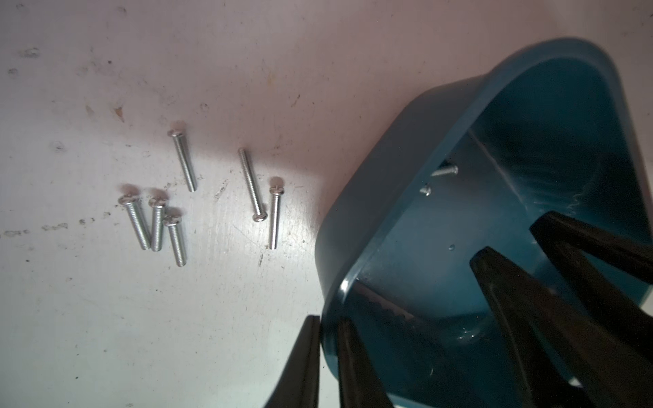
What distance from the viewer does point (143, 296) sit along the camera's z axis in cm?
15.5

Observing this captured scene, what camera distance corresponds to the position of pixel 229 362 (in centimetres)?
19.6

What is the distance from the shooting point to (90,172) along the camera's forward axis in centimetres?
12.1

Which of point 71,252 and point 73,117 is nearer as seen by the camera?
point 73,117

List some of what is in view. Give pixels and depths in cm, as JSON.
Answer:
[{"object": "table", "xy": [105, 318], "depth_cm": 15.6}]

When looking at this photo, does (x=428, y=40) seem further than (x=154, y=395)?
No

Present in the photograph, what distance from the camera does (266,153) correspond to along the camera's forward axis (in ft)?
0.449

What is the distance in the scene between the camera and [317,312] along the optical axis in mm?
195

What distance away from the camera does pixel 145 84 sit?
0.112 meters

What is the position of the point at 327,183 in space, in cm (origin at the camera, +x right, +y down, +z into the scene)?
(0.0, -1.1, 15.2)

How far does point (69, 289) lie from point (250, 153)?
141 millimetres

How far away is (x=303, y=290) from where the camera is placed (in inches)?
7.17

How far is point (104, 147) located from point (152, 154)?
0.071ft

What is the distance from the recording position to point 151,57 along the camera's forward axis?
0.109 metres

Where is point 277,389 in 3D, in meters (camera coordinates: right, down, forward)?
(-0.013, 0.047, 0.061)

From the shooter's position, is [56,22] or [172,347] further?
[172,347]

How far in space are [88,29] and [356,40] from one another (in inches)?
4.91

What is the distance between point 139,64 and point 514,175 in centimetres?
24.4
